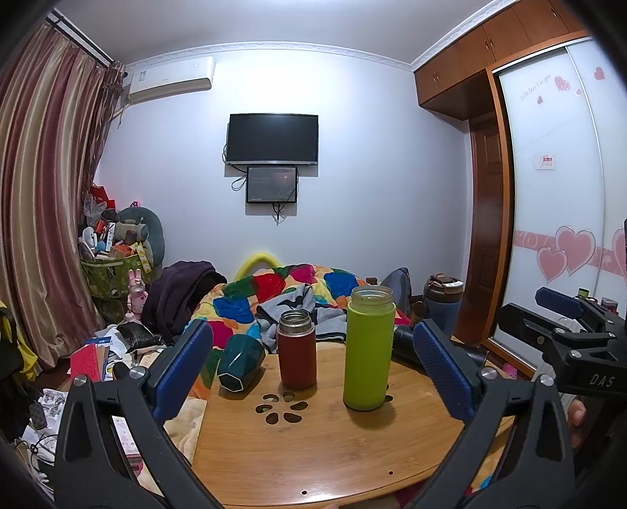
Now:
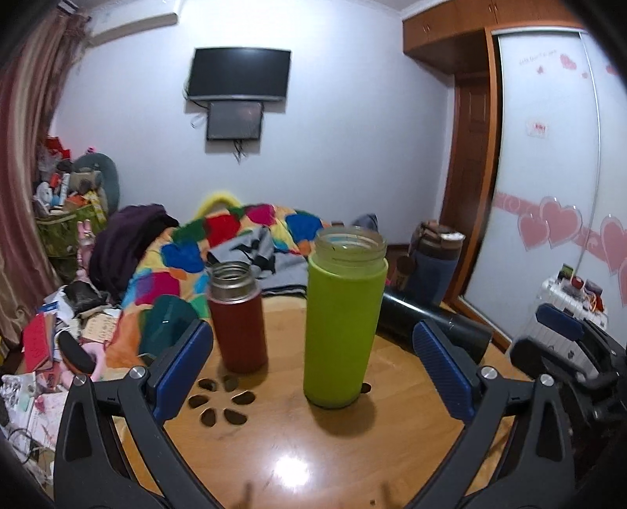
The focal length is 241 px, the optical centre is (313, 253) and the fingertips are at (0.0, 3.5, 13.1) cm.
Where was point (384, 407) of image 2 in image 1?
[402, 410]
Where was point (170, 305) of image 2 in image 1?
[243, 341]
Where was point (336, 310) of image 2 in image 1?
[364, 335]
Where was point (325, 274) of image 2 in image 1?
[357, 313]
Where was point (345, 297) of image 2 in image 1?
[369, 327]
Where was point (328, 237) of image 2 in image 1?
[359, 292]
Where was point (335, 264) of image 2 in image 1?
[363, 307]
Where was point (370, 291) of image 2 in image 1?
[385, 322]
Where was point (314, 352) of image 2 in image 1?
[349, 372]
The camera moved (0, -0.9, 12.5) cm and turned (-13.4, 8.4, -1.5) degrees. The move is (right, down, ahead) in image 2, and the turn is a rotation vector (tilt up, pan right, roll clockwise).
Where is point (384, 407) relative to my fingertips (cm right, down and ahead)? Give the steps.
Same point in image 1: (402, 410)
Lens distortion: too large to triangulate
Depth by eye ~ 21.7 cm
Right of the camera ~ 7.7 cm
Down from the camera ~ 16.9 cm
Offset = (right, down, depth) - fingertips = (7.7, 16.9, 21.7) - (0.0, 3.5, 13.1) = (7.7, 13.4, 8.6) cm
Between the fingers? no
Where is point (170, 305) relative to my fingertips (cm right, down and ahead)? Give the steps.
Same point in image 1: (243, 341)
Lens distortion: too large to triangulate
Depth by eye ~ 25.8 cm
Right of the camera ~ -18.0 cm
Down from the camera ~ 6.5 cm
Offset = (right, down, depth) - fingertips = (-18.0, 6.5, 25.8) - (0.0, 3.5, 13.1) = (-18.0, 3.0, 12.7) cm
Between the fingers? no
